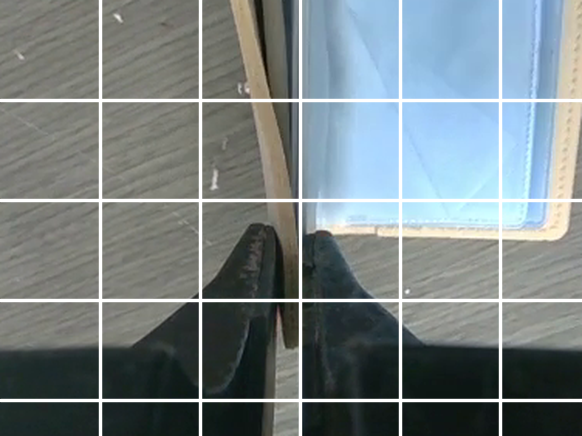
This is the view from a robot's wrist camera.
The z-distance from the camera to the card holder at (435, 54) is 18 centimeters.
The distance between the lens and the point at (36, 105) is 21 centimeters.
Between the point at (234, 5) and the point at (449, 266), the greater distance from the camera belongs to the point at (449, 266).
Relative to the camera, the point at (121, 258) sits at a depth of 23 centimeters.
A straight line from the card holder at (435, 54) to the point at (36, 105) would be 12 centimeters long.
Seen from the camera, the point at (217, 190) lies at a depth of 21 centimeters.
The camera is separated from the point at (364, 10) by 18 centimeters.
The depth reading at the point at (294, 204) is 13 centimeters.
